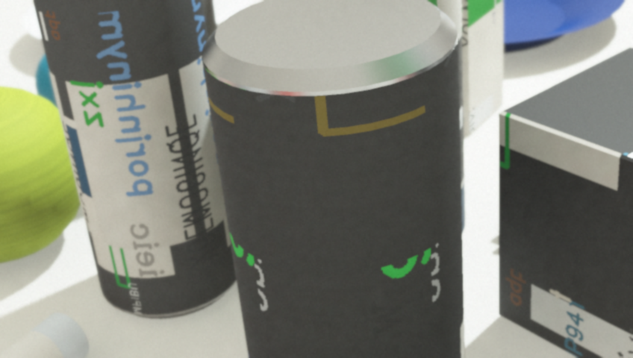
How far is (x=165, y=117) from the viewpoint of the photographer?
1.042 ft

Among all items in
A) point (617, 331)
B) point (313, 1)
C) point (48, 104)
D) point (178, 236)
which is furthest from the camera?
point (48, 104)

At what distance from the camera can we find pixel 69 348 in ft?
1.073

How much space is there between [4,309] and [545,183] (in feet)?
0.668

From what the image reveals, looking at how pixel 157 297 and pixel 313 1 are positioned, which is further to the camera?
pixel 157 297

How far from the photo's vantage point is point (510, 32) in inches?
21.86

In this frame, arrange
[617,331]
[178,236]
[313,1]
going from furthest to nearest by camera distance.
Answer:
[178,236]
[617,331]
[313,1]

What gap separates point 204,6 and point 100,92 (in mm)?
126

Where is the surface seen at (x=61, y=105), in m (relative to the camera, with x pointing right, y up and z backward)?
(-0.083, 0.024, -0.324)

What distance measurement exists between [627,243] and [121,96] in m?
0.157

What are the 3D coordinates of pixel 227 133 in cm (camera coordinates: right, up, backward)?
(-2.2, 1.1, -25.0)

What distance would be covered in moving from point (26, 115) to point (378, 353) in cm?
17.9

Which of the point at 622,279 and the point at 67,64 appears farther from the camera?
the point at 67,64

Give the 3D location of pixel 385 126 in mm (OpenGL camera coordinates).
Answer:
(16, 12, -236)

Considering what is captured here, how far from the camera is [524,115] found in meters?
0.299

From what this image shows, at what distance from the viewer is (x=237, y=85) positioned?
0.238 m

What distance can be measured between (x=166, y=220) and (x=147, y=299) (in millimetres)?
33

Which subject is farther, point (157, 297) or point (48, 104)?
point (48, 104)

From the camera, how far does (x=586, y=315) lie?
12.10 inches

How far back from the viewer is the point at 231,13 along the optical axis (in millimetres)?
577

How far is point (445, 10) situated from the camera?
0.328 metres

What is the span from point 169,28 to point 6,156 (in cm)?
9.5

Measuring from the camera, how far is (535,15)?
0.575 meters
